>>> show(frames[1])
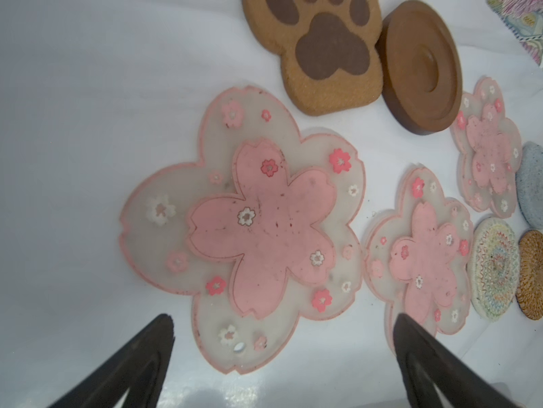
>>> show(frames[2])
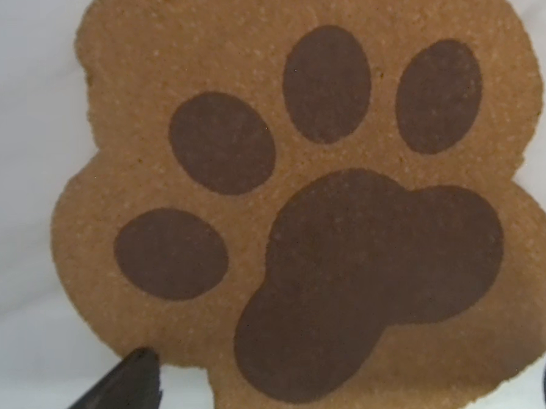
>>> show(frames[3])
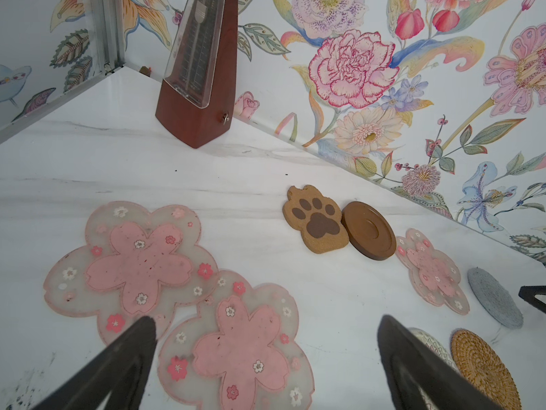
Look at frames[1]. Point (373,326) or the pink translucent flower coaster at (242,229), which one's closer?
The pink translucent flower coaster at (242,229)
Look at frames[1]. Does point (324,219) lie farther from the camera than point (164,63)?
Yes
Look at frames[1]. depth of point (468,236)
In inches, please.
9.0 inches
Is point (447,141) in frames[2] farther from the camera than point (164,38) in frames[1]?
No
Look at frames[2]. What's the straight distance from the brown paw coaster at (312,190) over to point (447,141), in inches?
1.3 inches
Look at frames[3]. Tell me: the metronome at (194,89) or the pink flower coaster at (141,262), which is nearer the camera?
The pink flower coaster
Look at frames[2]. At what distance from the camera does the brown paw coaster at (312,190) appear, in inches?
3.8 inches
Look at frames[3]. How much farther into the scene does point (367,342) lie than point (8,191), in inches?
2.6 inches
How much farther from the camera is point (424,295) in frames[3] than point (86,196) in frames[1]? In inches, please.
10.9 inches
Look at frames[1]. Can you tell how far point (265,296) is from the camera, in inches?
5.6 inches
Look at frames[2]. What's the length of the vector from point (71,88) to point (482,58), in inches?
3.8 inches
